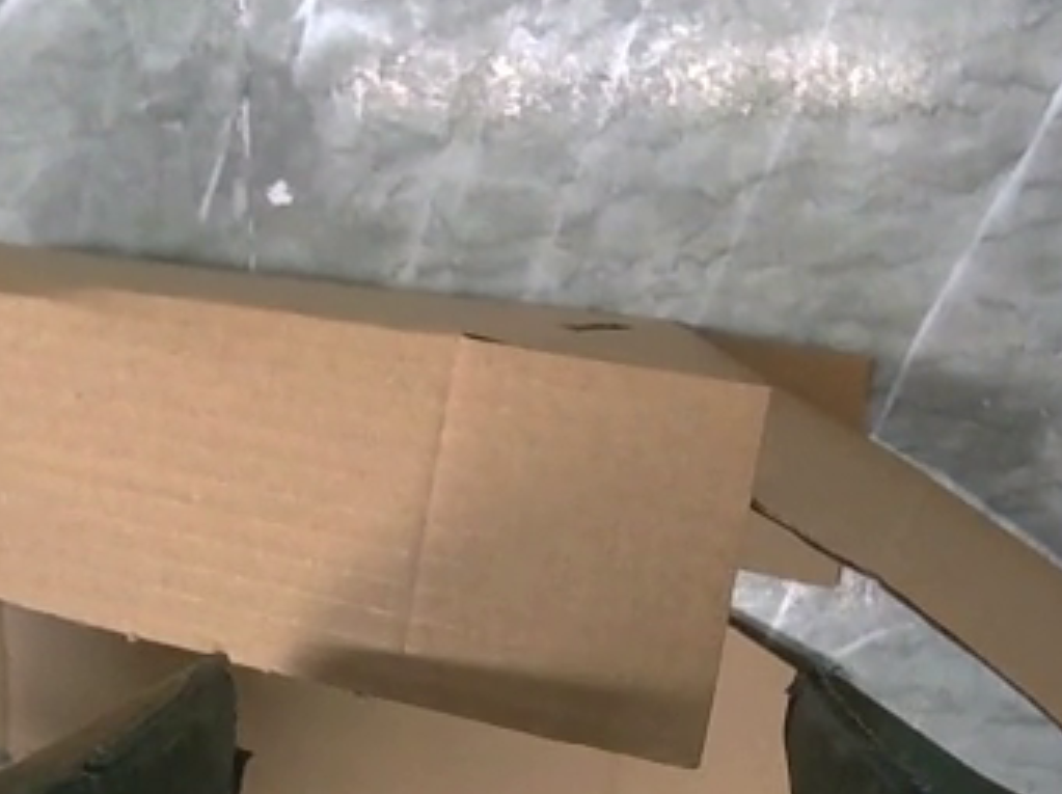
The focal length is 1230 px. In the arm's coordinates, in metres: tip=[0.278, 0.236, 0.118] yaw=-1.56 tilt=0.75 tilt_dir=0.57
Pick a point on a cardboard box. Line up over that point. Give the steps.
Cardboard box: pixel (484, 515)
Going straight down, the gripper lands at: (508, 699)
Offset right in the image ≈ -0.004 m
Offset up in the image ≈ 0.023 m
Image right, in the arm's axes = (cos(yaw), sin(yaw)) = (cos(-1.56), sin(-1.56)) = (0.011, -1.000)
Image up, in the arm's axes = (-sin(yaw), cos(yaw)) = (1.000, 0.011)
Move = offset right · image right + offset up · image up = -0.004 · (0.011, -1.000) + 0.023 · (1.000, 0.011) = (0.023, 0.004) m
New position = tip + move = (0.278, 0.236) + (0.023, 0.004) = (0.301, 0.240) m
Distance to move = √(0.023² + 0.004²) = 0.023 m
Lined up before the move (within 0.02 m)? 0.023 ≥ 0.02, so no
